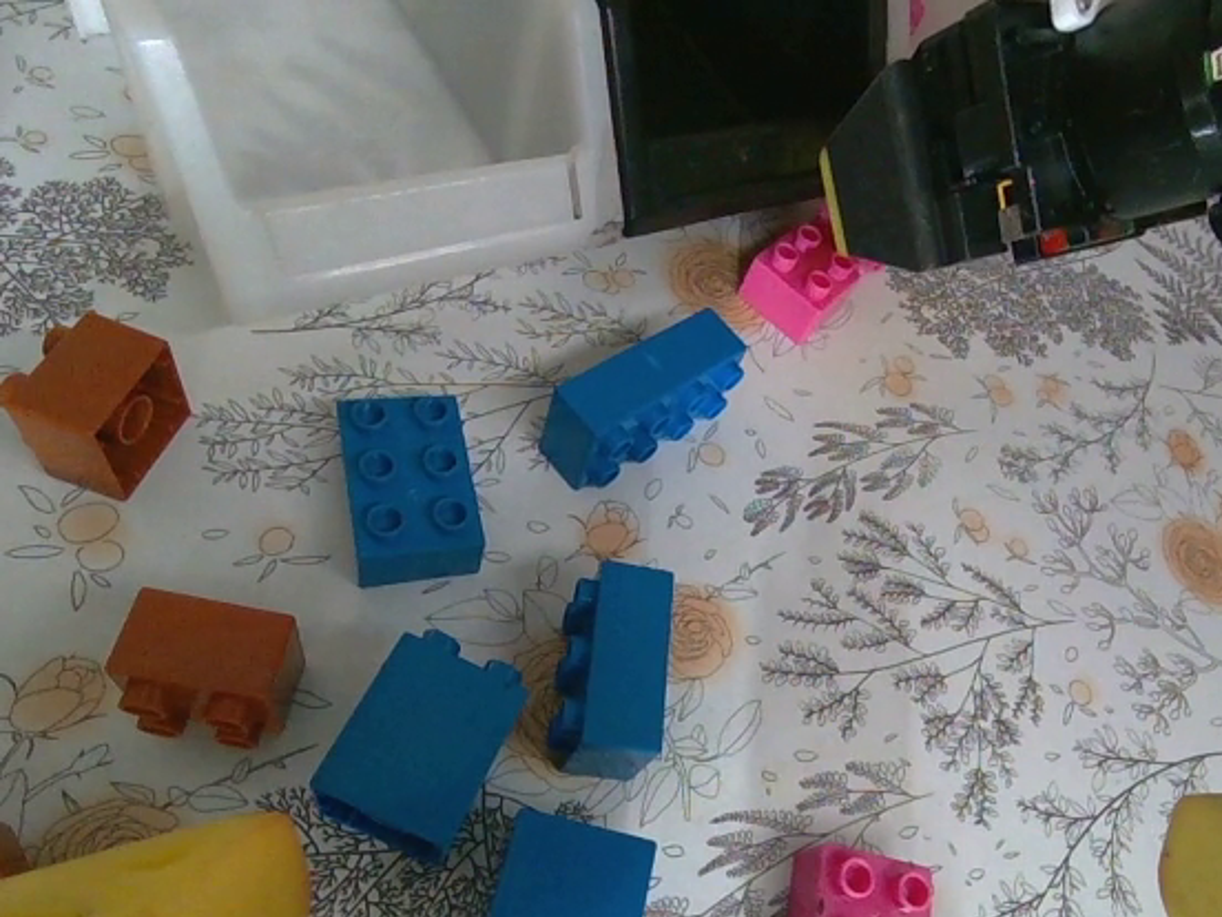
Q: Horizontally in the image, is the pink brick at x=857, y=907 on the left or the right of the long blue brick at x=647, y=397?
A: right
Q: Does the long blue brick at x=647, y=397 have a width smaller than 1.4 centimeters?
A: no
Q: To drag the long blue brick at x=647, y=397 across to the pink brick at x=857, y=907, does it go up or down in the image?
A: down
